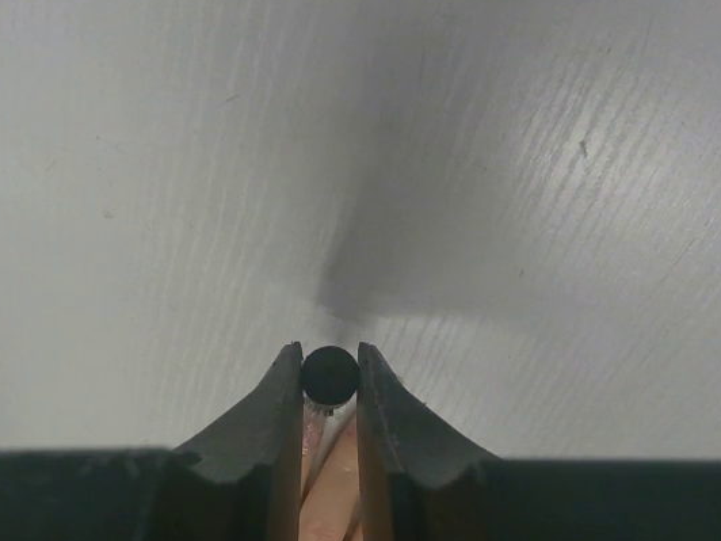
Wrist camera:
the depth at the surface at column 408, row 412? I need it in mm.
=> It's 92 mm away.
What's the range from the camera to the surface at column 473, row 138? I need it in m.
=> 0.138 m from the camera.
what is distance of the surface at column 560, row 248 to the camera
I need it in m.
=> Estimated at 0.146 m.
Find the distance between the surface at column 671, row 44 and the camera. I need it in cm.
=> Roughly 12.3 cm.
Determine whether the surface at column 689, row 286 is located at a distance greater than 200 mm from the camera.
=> No.
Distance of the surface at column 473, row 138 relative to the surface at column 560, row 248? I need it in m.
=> Roughly 0.038 m in a straight line.
